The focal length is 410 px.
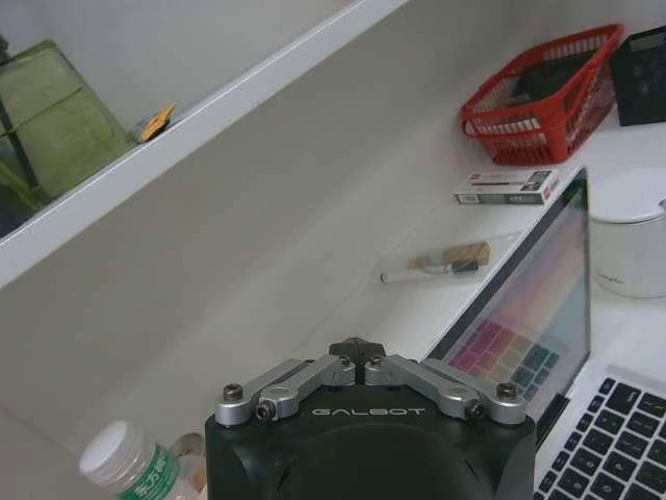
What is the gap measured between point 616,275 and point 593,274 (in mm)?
30

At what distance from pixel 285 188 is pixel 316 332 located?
0.216 meters

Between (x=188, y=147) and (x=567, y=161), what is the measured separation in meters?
0.583

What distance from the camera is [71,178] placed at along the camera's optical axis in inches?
12.32

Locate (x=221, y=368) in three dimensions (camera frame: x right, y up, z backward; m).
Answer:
(-0.148, -0.149, -0.538)

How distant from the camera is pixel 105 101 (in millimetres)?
420

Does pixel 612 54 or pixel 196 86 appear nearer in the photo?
pixel 196 86

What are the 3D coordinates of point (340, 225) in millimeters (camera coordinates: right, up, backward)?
(11, 43, -609)

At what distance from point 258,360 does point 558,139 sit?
53.7cm

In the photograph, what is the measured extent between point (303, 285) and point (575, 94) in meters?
0.470

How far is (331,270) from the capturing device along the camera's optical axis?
612 millimetres

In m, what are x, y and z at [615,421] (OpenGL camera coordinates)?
(0.217, -0.128, -0.311)

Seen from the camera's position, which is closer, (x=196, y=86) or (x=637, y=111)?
(x=196, y=86)

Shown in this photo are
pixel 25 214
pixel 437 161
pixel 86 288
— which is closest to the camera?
pixel 25 214

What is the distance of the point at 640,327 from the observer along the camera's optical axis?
0.366m

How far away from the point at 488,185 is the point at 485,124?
9.8 centimetres

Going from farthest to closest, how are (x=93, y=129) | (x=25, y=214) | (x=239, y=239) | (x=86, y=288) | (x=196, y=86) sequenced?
(x=239, y=239) > (x=196, y=86) > (x=86, y=288) > (x=93, y=129) > (x=25, y=214)

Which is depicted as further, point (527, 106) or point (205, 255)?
point (527, 106)

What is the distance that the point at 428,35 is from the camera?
64.5 centimetres

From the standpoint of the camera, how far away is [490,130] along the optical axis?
2.112ft

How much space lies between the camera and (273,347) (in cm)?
57.6

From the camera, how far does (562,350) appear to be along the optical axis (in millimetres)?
309

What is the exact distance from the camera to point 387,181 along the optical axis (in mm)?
646
